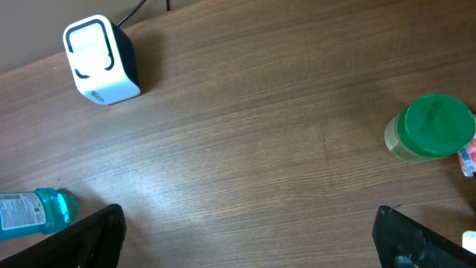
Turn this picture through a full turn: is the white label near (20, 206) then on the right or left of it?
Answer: left
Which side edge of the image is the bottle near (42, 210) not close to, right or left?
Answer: right
